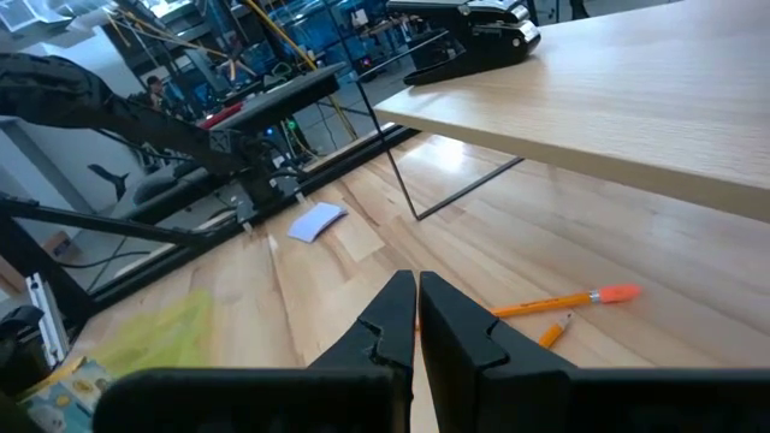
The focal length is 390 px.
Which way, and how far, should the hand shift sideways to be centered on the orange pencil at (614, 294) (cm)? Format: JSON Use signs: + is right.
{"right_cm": 15.1}
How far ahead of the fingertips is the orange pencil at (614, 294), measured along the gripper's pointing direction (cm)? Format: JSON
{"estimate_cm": 14.2}
